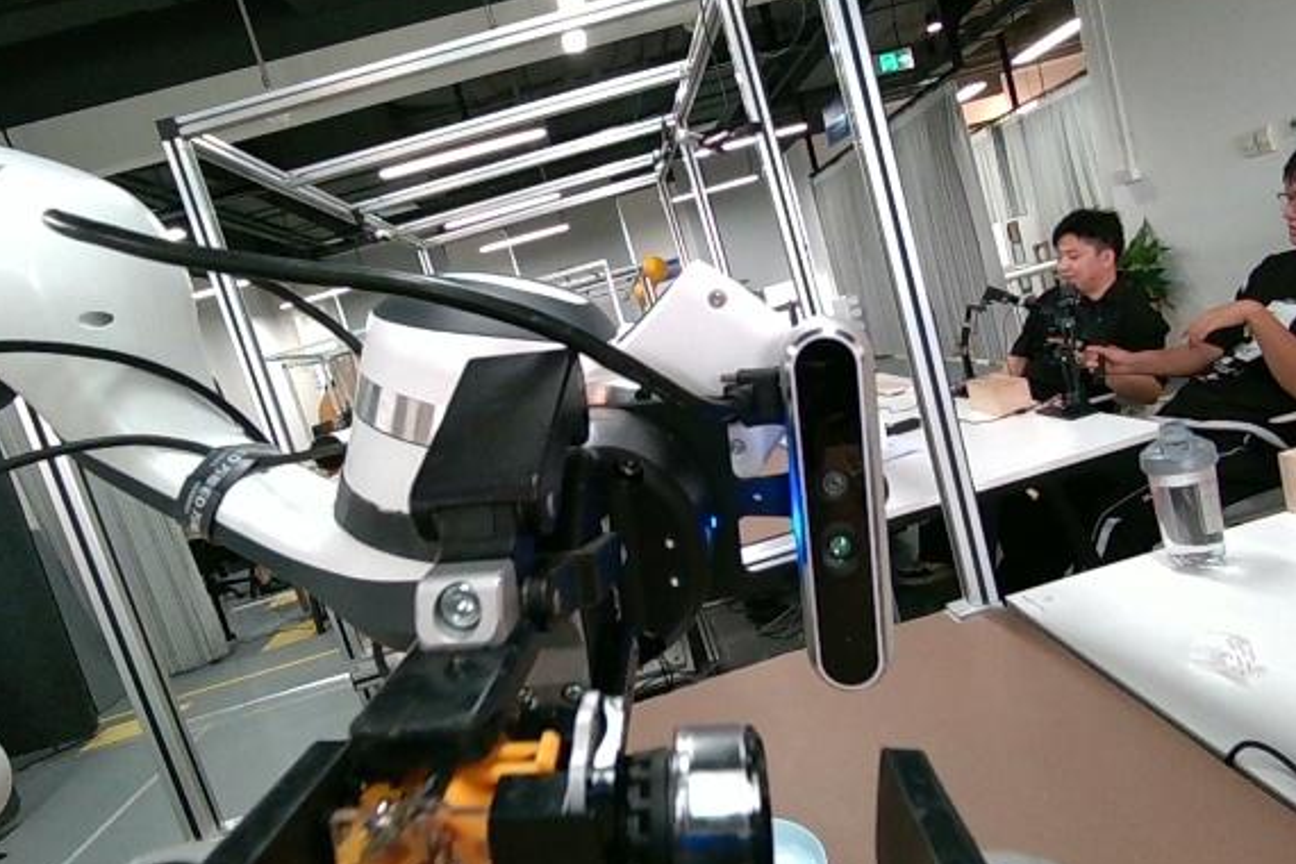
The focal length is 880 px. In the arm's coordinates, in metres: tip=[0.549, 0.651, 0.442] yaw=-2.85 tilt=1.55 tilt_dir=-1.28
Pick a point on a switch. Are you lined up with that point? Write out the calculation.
Switch: at (637, 837)
Where the gripper would land if lowered straight down: (627, 765)
Gap right in the image ~ 0.000 m
Gap up in the image ~ -0.014 m
Image right, in the arm's axes = (cos(yaw), sin(yaw)) = (cos(-2.85), sin(-2.85)) = (-0.958, -0.287)
Image up, in the arm's axes = (-sin(yaw), cos(yaw)) = (0.287, -0.958)
Move = gap right * image right + gap up * image up = 0.000 * (-0.958, -0.287) + (-0.014) * (0.287, -0.958) = (-0.004, 0.013) m
New position = tip + move = (0.549, 0.651) + (-0.004, 0.013) = (0.545, 0.664) m
Length of the move = sqrt((-0.004)**2 + 0.013**2) = 0.014 m
Lined up (within 0.02 m)? 0.014 < 0.02, so yes
